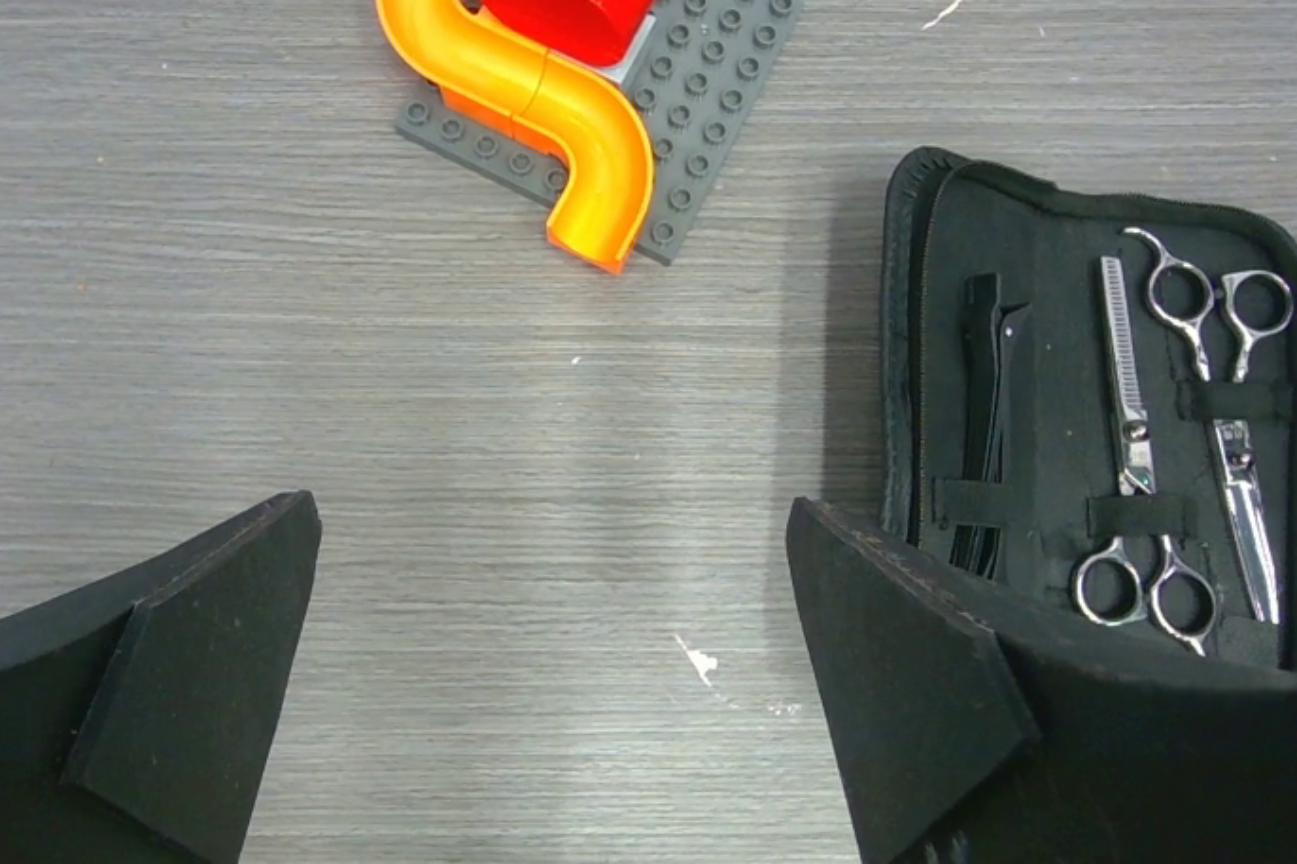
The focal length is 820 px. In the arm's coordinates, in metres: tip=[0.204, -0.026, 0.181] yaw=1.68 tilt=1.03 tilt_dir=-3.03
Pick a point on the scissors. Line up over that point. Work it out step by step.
Scissors: at (1229, 430)
Where the gripper would land: (558, 528)
Offset right in the image ≈ 0.262 m
Offset up in the image ≈ 0.037 m
Image right, in the arm's axes = (cos(yaw), sin(yaw)) = (cos(1.68), sin(1.68)) = (-0.109, 0.994)
Image up, in the arm's axes = (-sin(yaw), cos(yaw)) = (-0.994, -0.109)
Move = offset right × image right + offset up × image up = 0.262 × (-0.109, 0.994) + 0.037 × (-0.994, -0.109) = (-0.065, 0.256) m
Target = tip + move = (0.204, -0.026) + (-0.065, 0.256) = (0.139, 0.230) m
Length of the move = √((-0.065)² + 0.256²) = 0.264 m
Already lined up (within 0.02 m)? 0.264 ≥ 0.02, so no
